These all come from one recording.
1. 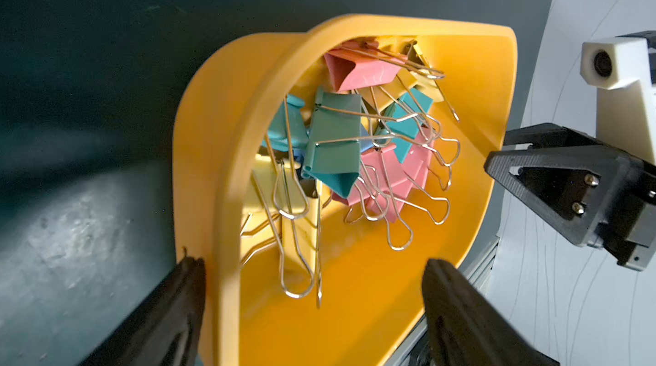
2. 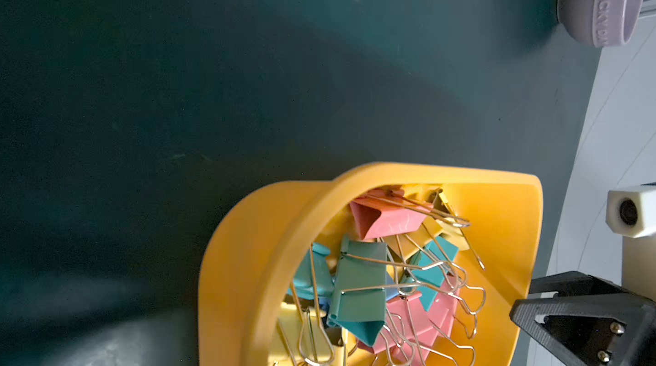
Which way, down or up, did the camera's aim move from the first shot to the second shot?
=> up
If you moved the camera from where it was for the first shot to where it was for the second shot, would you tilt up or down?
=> up
